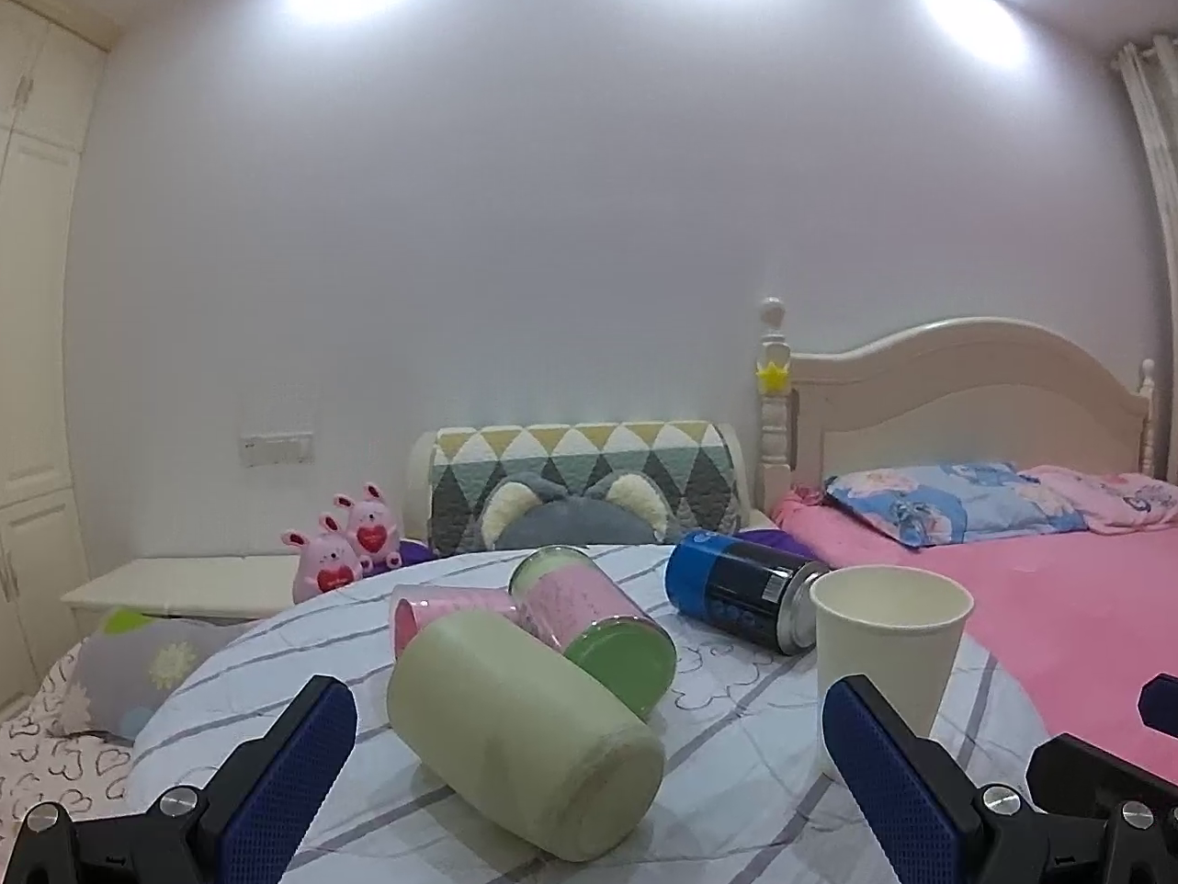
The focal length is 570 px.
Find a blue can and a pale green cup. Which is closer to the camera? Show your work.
Blue can: at (741, 588), depth ≈ 35.8 cm
Pale green cup: at (521, 758), depth ≈ 18.3 cm
Comparison: 18.3 < 35.8
Closer to the camera: pale green cup
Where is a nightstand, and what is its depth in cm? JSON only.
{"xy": [186, 583], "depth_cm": 121.5}
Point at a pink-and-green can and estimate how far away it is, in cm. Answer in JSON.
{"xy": [594, 639], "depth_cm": 26.9}
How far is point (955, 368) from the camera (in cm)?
130.1
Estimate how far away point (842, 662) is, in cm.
20.3
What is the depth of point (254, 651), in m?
0.354
